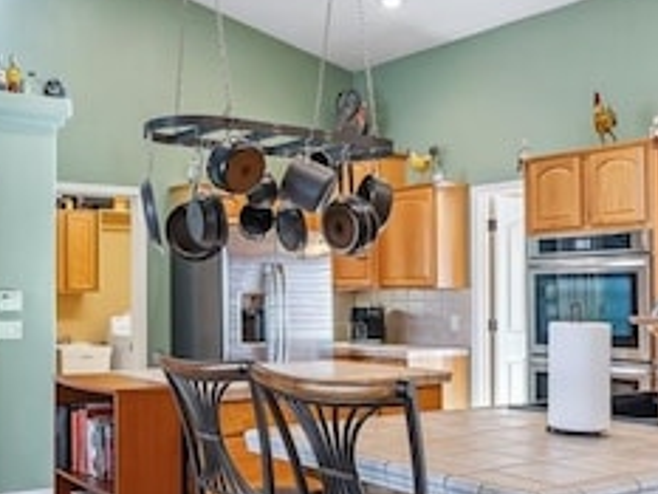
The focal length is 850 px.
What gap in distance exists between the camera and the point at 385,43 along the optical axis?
7.11 meters

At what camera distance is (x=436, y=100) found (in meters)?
6.94

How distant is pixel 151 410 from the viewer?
340cm

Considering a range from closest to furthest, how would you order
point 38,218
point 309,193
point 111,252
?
point 309,193 < point 38,218 < point 111,252

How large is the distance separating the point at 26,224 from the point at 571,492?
422 cm

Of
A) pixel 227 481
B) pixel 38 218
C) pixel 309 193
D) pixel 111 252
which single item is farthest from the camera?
pixel 111 252

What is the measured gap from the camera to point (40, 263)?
517 cm

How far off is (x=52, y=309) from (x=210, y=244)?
2.19 metres

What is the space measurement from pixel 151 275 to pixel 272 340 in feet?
3.50

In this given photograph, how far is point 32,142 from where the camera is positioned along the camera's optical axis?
516cm

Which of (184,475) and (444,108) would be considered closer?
(184,475)

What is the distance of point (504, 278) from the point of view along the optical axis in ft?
21.1

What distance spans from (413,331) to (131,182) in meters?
2.52

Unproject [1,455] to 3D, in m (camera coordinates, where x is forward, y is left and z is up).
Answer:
(4.94, 2.03, -1.29)

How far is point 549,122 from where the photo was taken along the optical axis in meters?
6.14

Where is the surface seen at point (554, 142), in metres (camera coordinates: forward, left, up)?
(6.09, -1.45, 0.68)

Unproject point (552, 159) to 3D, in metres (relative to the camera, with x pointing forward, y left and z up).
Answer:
(5.39, -1.27, 0.51)

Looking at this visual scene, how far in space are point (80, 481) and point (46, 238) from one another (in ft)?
6.78

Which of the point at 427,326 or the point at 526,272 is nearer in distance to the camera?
the point at 526,272

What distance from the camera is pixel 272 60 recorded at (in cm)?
722

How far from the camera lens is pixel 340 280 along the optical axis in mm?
6917

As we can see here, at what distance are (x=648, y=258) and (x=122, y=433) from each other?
2.98 meters

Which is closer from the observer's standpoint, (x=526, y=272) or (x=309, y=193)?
(x=309, y=193)
